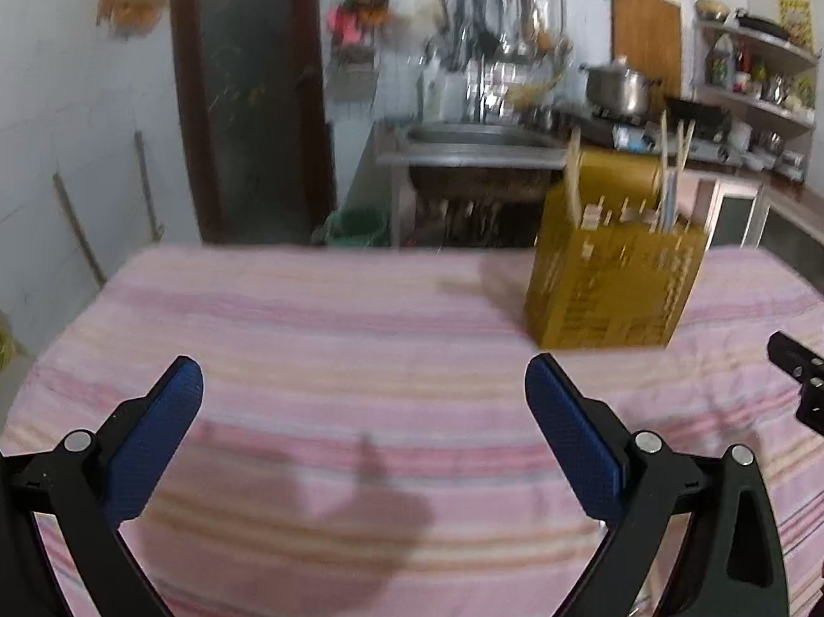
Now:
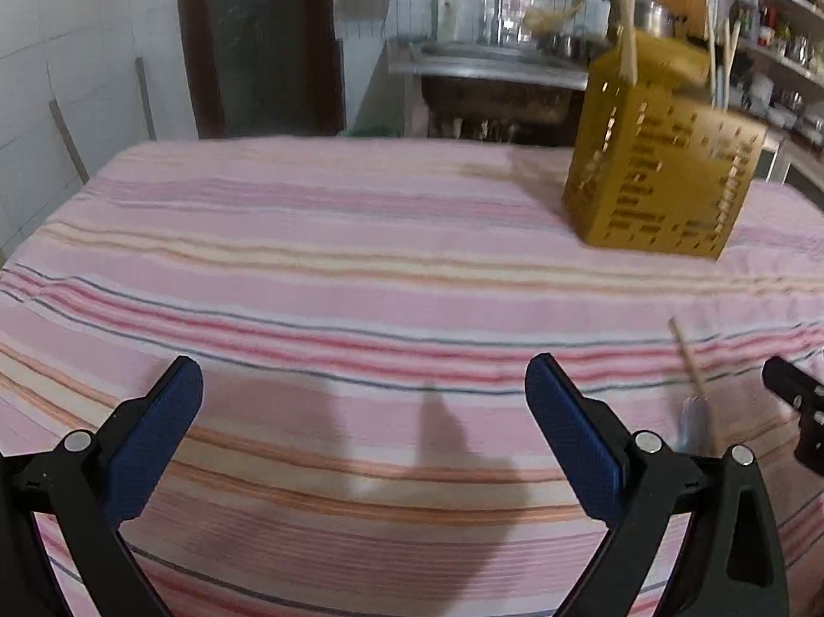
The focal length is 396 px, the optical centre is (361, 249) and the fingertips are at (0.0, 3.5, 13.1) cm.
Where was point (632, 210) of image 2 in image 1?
[581, 317]
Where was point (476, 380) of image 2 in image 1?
[438, 472]
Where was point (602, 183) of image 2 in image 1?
[552, 302]
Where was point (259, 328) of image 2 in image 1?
[264, 434]
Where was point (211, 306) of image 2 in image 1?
[228, 415]
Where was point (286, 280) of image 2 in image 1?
[287, 397]
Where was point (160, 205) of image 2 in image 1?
[177, 318]
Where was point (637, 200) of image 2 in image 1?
[585, 309]
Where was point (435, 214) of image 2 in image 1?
[411, 330]
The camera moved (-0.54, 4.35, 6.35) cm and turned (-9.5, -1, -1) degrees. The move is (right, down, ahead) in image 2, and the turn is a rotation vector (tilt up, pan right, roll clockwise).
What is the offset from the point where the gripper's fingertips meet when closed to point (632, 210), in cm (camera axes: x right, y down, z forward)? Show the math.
Same point in image 1: (581, 317)
Lens distortion: too large to triangulate
Estimated depth ≈ 24.3 cm
Right of the camera ≈ 20.2 cm
Down from the camera ≈ -2.9 cm
From the fingertips = (right, down, depth) − fingertips = (20.2, -2.9, 24.3) − (0.0, 3.5, 13.1) = (20.2, -6.4, 11.2) cm
Between the fingers? no
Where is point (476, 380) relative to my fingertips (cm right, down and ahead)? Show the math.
Same point in image 1: (438, 472)
Lens distortion: too large to triangulate
Estimated depth ≈ 17.9 cm
Right of the camera ≈ 5.6 cm
Down from the camera ≈ 6.4 cm
From the fingertips = (right, down, depth) − fingertips = (5.6, 6.4, 17.9) − (0.0, 3.5, 13.1) = (5.6, 2.9, 4.8) cm
Between the fingers? no
